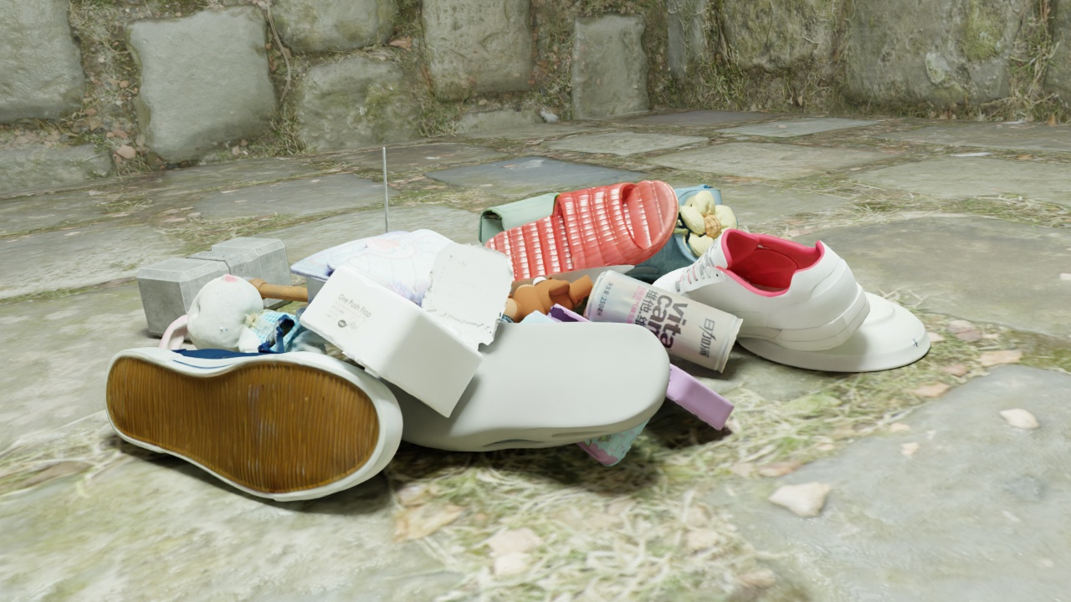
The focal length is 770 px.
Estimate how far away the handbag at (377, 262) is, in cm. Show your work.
Edges: (294, 264), (431, 271)
True size parallel to the image plane ≈ 13.1 cm
Size in pixels = √((431 − 294)² + (271 − 264)²) = 137 px
Distance from the camera = focal length × true size ÷ size in pixels = 770 × 13.1 ÷ 137 = 73.6 cm
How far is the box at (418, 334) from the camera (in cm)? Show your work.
Edges: (328, 277), (480, 364)
True size parallel to the image plane ≈ 13.0 cm
Size in pixels = √((480 − 328)² + (364 − 277)²) = 175 px
Distance from the camera = focal length × true size ÷ size in pixels = 770 × 13.0 ÷ 175 = 57.2 cm
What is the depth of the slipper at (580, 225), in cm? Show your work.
Edges: (484, 245), (676, 217)
True size parallel to the image plane ≈ 22.5 cm
Size in pixels = √((676 − 484)² + (245 − 217)²) = 194 px
Distance from the camera = focal length × true size ÷ size in pixels = 770 × 22.5 ÷ 194 = 89.3 cm
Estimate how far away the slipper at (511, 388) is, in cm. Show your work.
Edges: (386, 384), (669, 367)
True size parallel to the image plane ≈ 22.1 cm
Size in pixels = √((669 − 386)² + (384 − 367)²) = 284 px
Distance from the camera = focal length × true size ÷ size in pixels = 770 × 22.1 ÷ 284 = 59.9 cm
